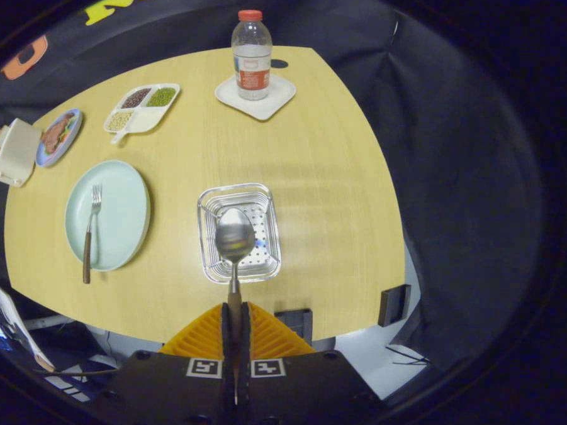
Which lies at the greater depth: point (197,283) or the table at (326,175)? the table at (326,175)
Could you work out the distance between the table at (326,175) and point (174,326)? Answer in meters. 0.375 m
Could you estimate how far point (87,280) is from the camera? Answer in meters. 0.186 m
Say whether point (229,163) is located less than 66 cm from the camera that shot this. yes
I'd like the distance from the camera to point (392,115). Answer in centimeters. 69.0 cm
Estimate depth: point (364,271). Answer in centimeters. 29.7 cm
